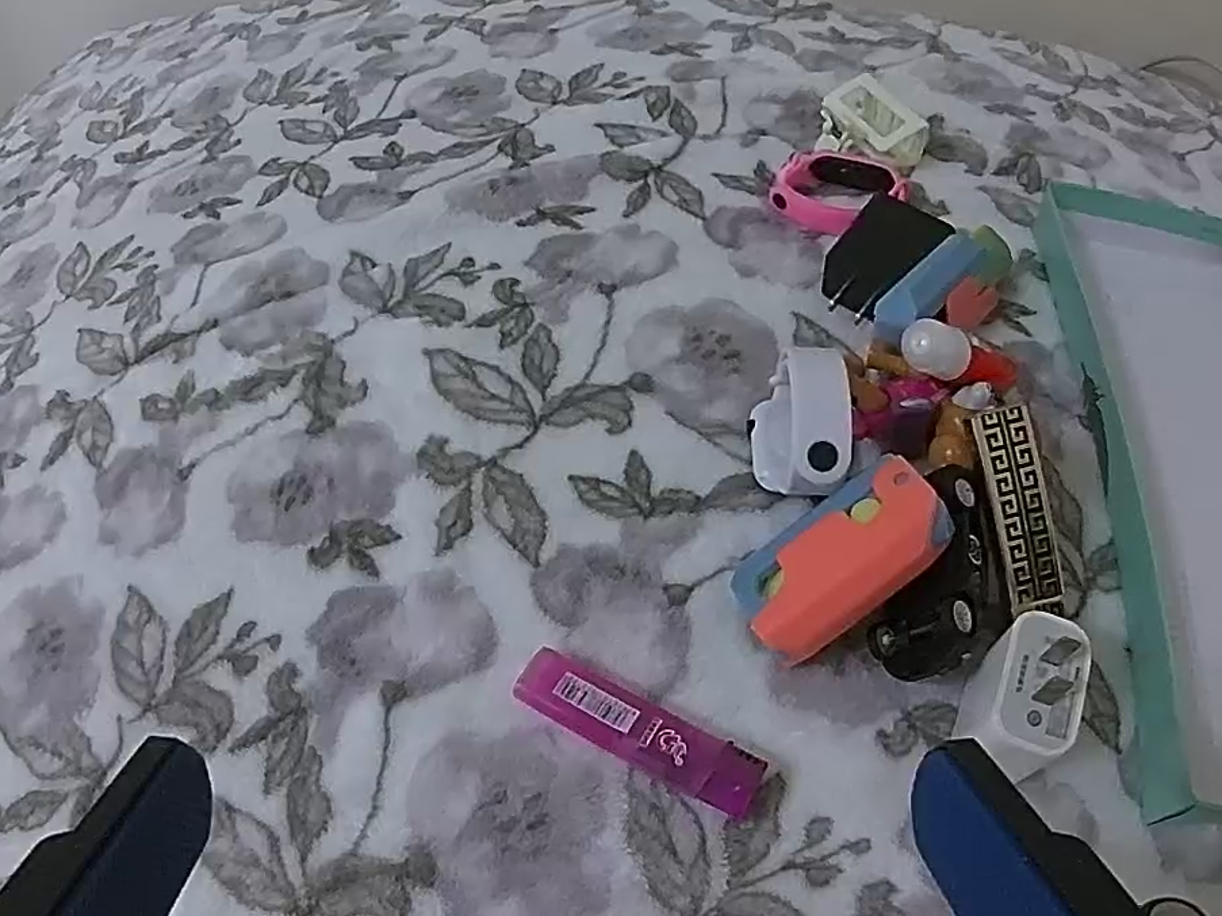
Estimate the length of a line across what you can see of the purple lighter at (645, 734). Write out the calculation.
Actual size ≈ 8.0 cm
Endpoints: (523, 670), (755, 792)
Apparent size = √((755 - 523)² + (792 - 670)²) = 262 px
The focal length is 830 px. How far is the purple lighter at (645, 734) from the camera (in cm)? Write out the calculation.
Depth = focal length · actual size / apparent size = 830 · 8.0 / 262 = 25.3 cm
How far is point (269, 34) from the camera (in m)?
0.573
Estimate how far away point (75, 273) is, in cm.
42.3
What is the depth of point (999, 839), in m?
0.083
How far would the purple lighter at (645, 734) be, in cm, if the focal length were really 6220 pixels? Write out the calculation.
Depth = focal length · actual size / apparent size = 6220 · 8.0 / 262 = 189.9 cm
